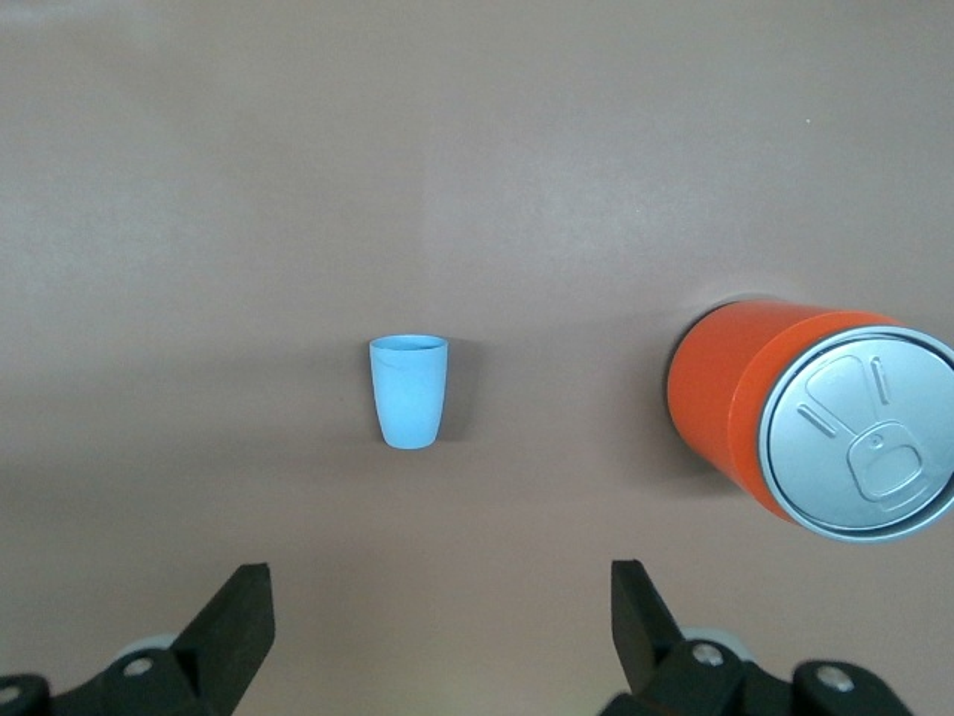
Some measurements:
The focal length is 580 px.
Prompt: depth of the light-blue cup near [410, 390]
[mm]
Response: 559 mm

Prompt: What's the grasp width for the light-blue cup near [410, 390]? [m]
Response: 0.073 m

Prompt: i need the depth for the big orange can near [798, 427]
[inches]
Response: 16.4 in

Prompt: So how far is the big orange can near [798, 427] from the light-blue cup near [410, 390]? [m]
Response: 0.331 m

